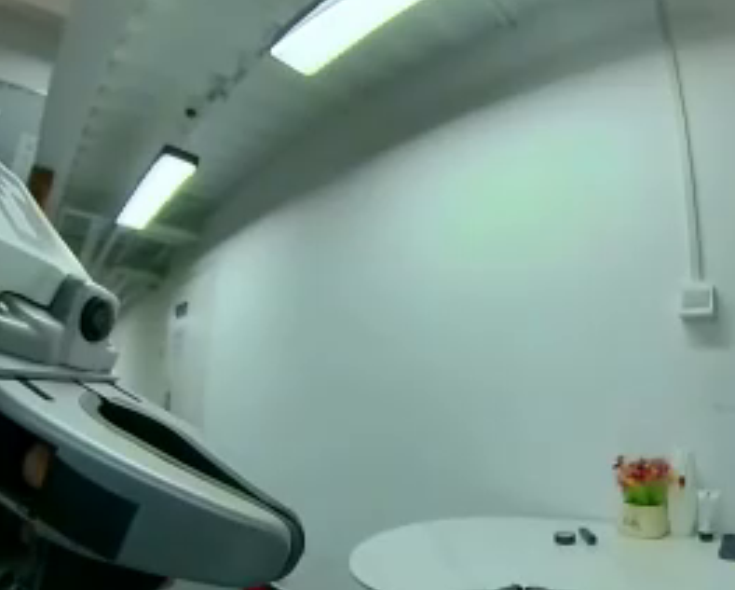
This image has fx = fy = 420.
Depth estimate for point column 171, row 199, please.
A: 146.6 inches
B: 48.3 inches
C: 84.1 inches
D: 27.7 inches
A
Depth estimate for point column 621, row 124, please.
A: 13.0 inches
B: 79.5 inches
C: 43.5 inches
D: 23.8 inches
C
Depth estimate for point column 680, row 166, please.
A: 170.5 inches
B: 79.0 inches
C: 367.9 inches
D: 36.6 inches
D
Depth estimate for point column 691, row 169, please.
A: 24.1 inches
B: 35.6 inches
B
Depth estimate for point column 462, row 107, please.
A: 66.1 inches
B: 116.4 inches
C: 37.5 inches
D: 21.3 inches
A
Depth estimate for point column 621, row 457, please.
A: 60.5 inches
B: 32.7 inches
B
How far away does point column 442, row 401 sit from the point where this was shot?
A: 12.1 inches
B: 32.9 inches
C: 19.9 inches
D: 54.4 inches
D
